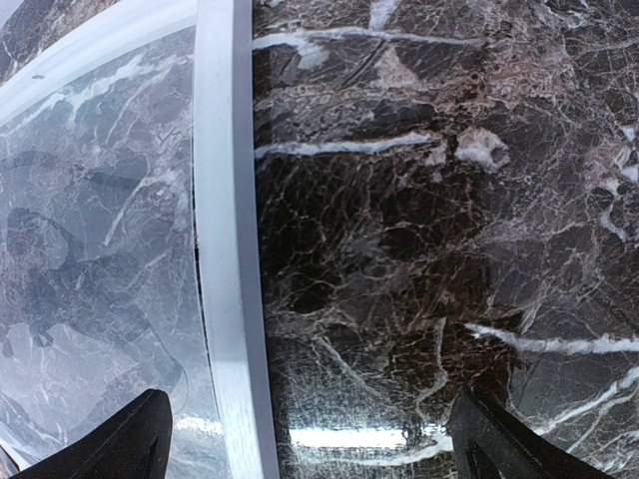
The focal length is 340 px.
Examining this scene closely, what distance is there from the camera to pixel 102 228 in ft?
0.46

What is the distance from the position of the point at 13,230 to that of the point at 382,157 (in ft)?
0.79

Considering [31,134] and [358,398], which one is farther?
[31,134]

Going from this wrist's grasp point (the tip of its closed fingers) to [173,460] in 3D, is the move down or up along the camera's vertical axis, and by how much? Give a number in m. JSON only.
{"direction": "down", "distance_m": 0.065}

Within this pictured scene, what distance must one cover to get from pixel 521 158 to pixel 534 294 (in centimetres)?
4.3

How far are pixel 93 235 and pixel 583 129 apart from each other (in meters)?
0.21

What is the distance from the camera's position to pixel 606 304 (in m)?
0.08

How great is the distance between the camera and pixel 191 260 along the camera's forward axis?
127mm

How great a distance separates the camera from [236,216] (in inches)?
4.05

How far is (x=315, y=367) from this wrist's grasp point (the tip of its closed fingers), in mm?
23

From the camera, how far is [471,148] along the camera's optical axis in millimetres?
94

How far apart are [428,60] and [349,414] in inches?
4.90

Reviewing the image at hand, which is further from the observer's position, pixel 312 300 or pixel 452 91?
pixel 312 300

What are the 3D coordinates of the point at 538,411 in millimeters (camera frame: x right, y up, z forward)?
(81, -61, 92)

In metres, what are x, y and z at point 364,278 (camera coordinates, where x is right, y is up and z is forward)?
(0.017, -0.012, 0.107)

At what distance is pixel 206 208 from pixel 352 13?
0.08m

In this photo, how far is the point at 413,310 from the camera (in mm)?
104

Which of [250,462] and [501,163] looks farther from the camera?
[250,462]

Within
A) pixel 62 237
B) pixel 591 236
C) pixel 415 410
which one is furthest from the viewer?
pixel 62 237

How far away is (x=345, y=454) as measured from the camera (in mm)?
115

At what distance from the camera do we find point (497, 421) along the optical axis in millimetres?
69

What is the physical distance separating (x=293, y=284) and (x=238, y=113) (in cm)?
6.0

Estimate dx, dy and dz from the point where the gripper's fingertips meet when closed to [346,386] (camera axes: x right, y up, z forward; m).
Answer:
(0.012, 0.000, 0.019)

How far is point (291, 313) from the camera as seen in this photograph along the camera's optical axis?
0.381ft

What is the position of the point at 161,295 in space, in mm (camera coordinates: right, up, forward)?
(-63, -23, 133)

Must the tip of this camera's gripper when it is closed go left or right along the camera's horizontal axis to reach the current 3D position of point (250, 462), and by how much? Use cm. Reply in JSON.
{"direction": "left", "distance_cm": 2.5}

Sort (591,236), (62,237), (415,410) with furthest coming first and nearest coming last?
(62,237), (415,410), (591,236)
